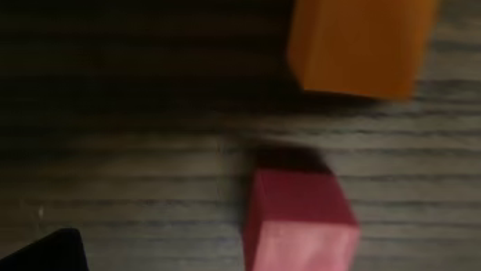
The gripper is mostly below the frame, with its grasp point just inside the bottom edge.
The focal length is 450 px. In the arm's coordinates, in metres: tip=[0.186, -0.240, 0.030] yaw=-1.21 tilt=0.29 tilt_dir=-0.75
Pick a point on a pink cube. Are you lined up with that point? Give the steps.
Pink cube: pixel (302, 227)
Going straight down, the gripper lands at: (282, 218)
Offset right in the picture ≈ 0.004 m
Offset up in the picture ≈ -0.003 m
Picture right, in the arm's axes = (cos(yaw), sin(yaw)) = (cos(-1.21), sin(-1.21)) = (0.353, -0.936)
Picture up, in the arm's axes = (-sin(yaw), cos(yaw)) = (0.936, 0.353)
Move = offset right × picture right + offset up × picture up = 0.004 × (0.353, -0.936) + (-0.003) × (0.936, 0.353) = (-0.001, -0.005) m
New position = tip + move = (0.186, -0.240) + (-0.001, -0.005) = (0.185, -0.245) m
Distance to move = √((-0.001)² + (-0.005)²) = 0.005 m
Lined up (within 0.02 m)? 0.005 < 0.02, so yes
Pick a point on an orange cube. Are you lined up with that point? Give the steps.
Orange cube: pixel (364, 13)
Going straight down, the gripper lands at: (282, 218)
Offset right in the picture ≈ 0.017 m
Offset up in the picture ≈ 0.050 m
Picture right, in the arm's axes = (cos(yaw), sin(yaw)) = (cos(-1.21), sin(-1.21)) = (0.353, -0.936)
Picture up, in the arm's axes = (-sin(yaw), cos(yaw)) = (0.936, 0.353)
Move = offset right × picture right + offset up × picture up = 0.017 × (0.353, -0.936) + 0.050 × (0.936, 0.353) = (0.053, 0.002) m
New position = tip + move = (0.186, -0.240) + (0.053, 0.002) = (0.239, -0.238) m
Distance to move = √(0.053² + 0.002²) = 0.053 m
Lined up (within 0.02 m)? 0.053 ≥ 0.02, so no
